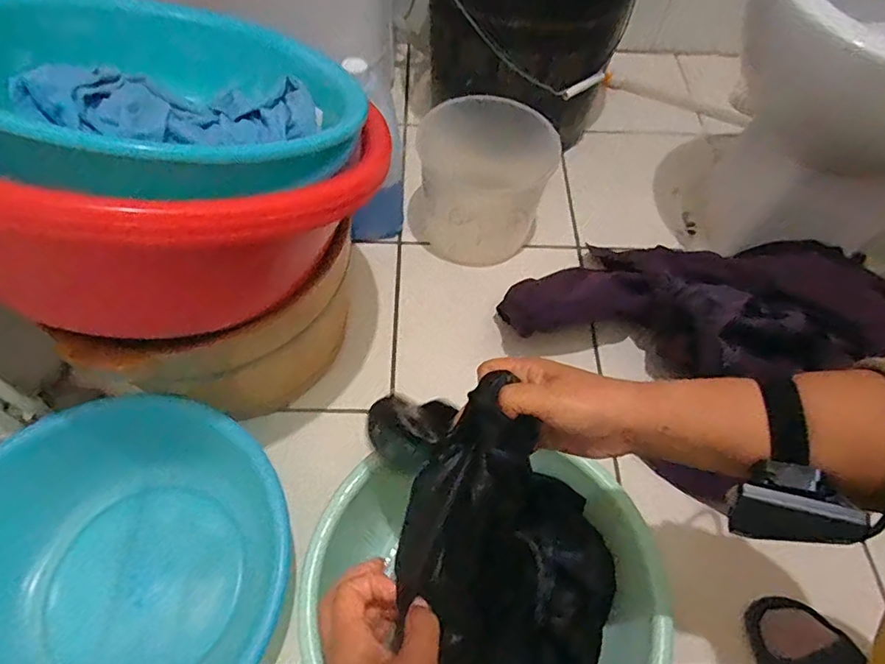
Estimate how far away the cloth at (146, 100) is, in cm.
53.0
